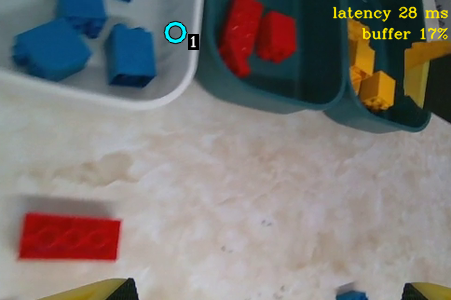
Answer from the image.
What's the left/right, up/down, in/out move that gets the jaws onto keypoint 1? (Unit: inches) left 3.2 in / up 1.4 in / forward 10.4 in
